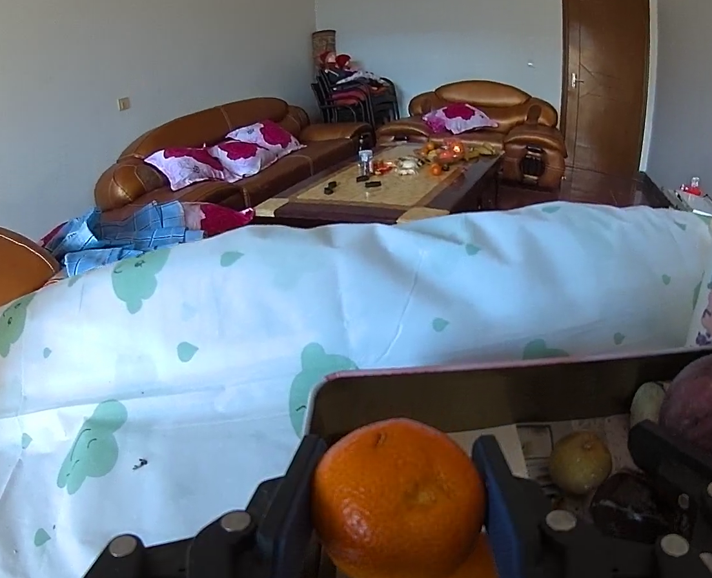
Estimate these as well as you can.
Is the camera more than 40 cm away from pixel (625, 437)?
Nope
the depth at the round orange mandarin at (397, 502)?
Around 7.8 cm
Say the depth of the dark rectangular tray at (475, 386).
Around 14.6 cm
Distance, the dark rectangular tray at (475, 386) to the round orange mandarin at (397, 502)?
Around 7.9 cm
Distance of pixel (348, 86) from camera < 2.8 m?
Nope
